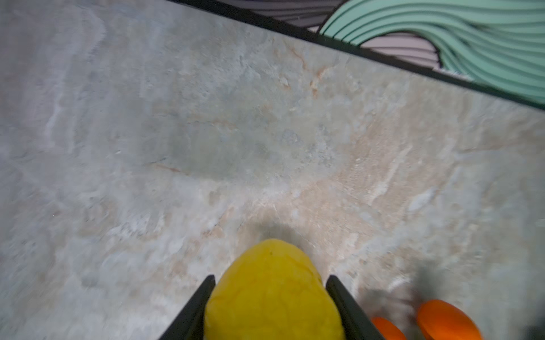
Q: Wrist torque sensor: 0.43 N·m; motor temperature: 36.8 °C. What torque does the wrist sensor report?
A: The wrist sensor reports a torque of 0.43 N·m.
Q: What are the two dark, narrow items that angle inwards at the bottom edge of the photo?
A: They are the fingers of the gripper.
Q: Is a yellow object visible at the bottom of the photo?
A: Yes, it is.
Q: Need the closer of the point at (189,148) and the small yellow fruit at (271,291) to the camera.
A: the small yellow fruit at (271,291)
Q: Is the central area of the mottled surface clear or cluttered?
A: Clear
